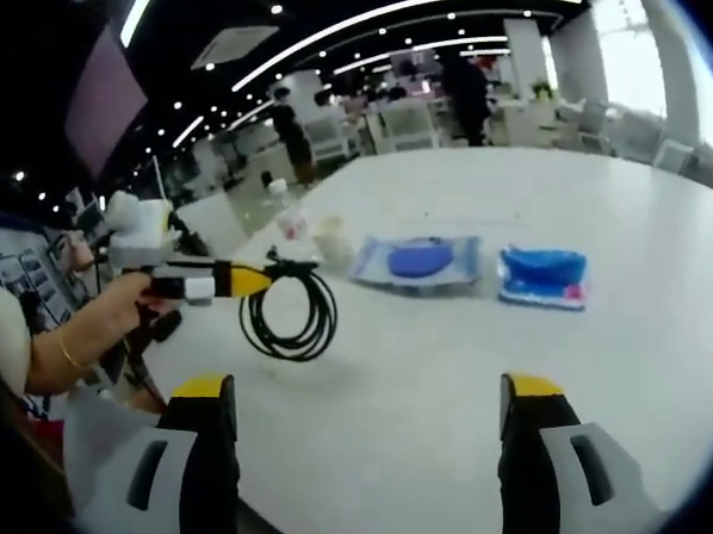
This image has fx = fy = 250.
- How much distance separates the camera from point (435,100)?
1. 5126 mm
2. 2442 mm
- 2
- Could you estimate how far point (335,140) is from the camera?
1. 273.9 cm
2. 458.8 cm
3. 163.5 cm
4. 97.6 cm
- 1
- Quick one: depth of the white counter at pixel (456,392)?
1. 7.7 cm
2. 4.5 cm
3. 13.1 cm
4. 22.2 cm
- 4
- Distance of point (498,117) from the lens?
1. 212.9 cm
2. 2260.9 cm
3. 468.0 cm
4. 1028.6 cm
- 1
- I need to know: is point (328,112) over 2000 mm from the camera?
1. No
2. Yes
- 2
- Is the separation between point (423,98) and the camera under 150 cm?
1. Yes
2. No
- 2
